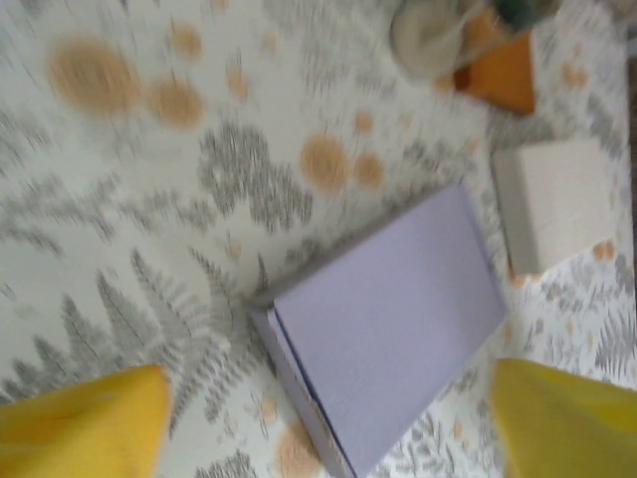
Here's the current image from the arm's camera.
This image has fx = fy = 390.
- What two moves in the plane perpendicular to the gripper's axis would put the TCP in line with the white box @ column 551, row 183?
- right by 23.9 centimeters, down by 5.2 centimeters
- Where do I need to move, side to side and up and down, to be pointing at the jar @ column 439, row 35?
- right by 8.6 centimeters, up by 8.4 centimeters
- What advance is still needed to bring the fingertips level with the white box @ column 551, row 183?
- 32.2 centimeters
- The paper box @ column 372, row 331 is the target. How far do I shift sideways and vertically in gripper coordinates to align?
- right by 3.0 centimeters, down by 9.0 centimeters
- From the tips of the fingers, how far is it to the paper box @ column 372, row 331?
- 16.1 centimeters
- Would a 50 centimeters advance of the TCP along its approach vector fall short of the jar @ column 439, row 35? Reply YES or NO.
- NO
